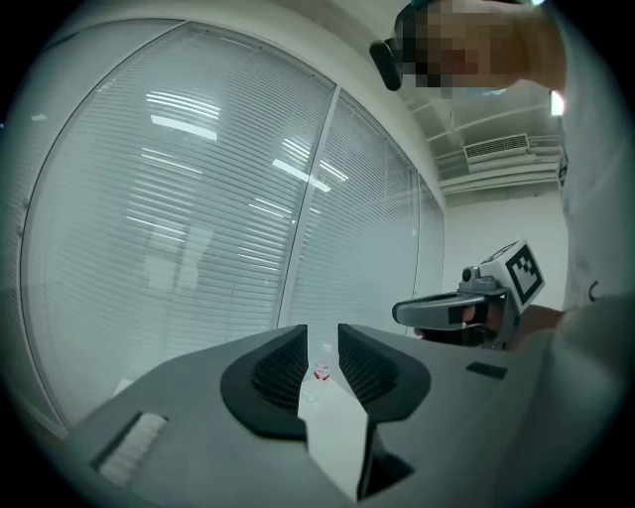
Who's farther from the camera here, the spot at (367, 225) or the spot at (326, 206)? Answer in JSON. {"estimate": "spot at (367, 225)"}
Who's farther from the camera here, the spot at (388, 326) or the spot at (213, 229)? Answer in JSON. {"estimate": "spot at (388, 326)"}
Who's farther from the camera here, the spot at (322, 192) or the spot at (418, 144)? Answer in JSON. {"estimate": "spot at (418, 144)"}
